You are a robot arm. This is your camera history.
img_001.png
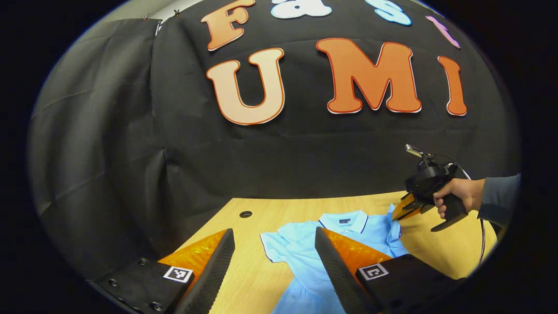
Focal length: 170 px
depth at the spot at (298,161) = 26 inches
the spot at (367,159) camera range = 23 inches
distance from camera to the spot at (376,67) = 16 inches
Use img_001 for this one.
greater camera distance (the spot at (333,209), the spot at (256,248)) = the spot at (333,209)
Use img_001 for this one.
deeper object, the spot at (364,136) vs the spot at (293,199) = the spot at (293,199)
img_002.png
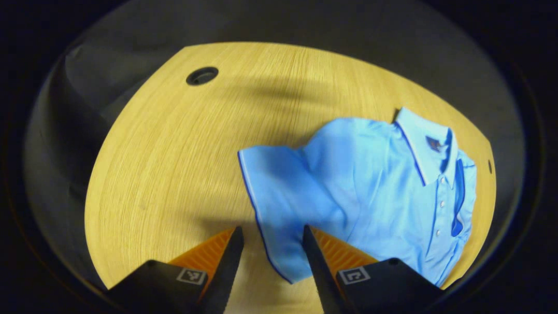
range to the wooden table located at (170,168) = 6 inches
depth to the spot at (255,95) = 8 inches
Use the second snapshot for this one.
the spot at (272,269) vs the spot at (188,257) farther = the spot at (272,269)
